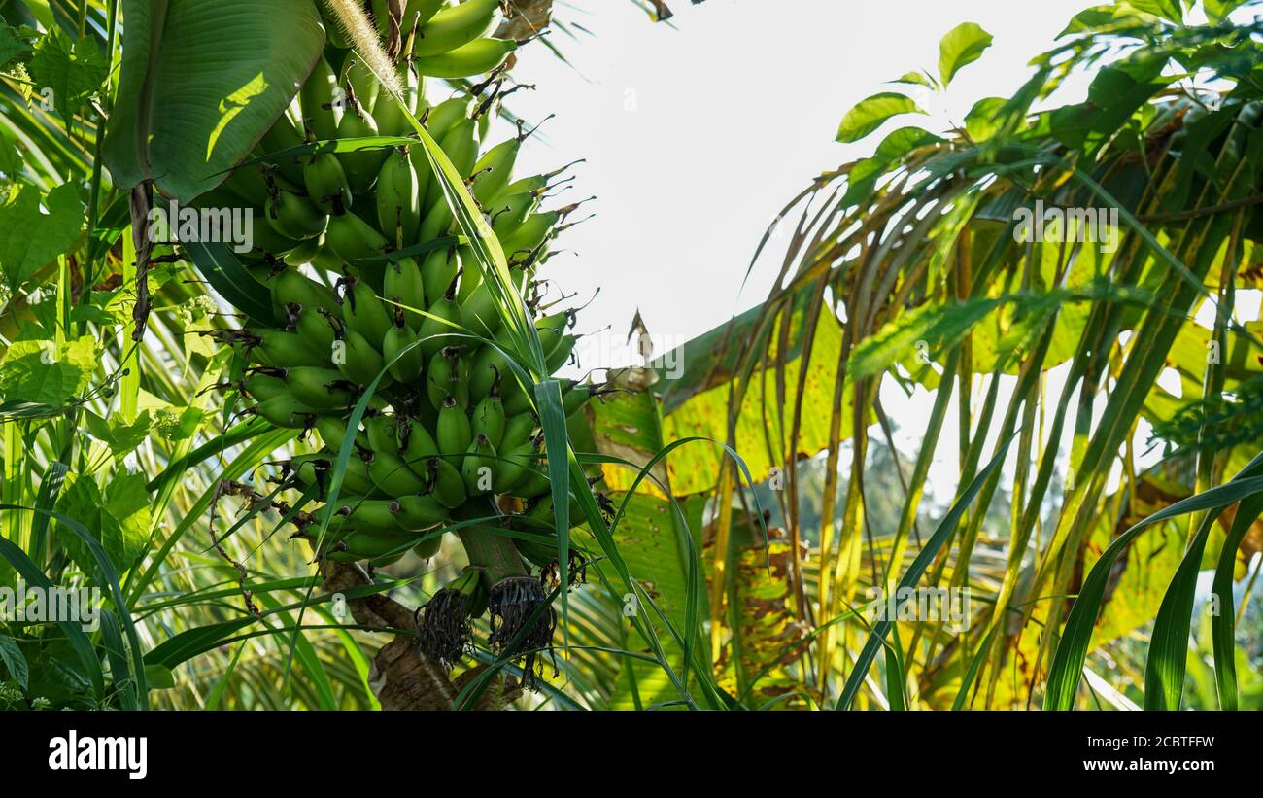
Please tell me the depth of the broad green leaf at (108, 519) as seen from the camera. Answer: 1.28 metres
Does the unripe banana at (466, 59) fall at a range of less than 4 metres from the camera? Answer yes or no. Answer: yes
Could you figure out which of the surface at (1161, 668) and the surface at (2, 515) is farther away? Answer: the surface at (2, 515)
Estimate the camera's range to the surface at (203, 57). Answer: 1.25 metres
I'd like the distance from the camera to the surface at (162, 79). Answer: 1.25 metres
